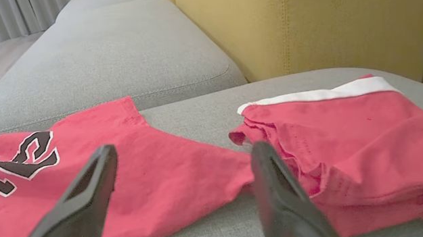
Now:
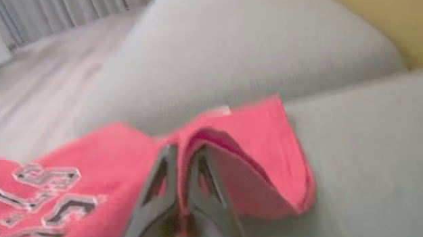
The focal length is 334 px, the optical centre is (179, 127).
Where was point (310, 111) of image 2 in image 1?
[154, 110]
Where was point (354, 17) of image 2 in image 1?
[213, 46]
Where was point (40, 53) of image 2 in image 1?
out of view
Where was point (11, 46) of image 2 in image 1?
out of view
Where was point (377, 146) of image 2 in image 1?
[190, 130]
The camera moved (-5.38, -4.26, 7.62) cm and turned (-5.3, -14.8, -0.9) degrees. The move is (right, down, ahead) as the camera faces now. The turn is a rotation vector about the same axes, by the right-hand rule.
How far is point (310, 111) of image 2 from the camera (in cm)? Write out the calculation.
In image 1: (154, 110)
Lens distortion: small
Without the rotation = (154, 110) rotated by (5.3, 14.8, 0.9) degrees = (242, 78)
Parallax in x = 242 - 310 = -68 px
Pixels from centre = 242 - 179 = 63 px
Depth = (focal length × move right - pixels from centre × move ahead) / parallax = (334 × (-5.38) - 63 × 7.62) / (-68) = (-1796.92 - 480.06) / (-68) = -2276.98 / (-68) = 33.5 cm
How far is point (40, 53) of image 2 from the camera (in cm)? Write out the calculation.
In image 1: out of view, so can't triangulate
Depth by eye ≈ 302.7 cm
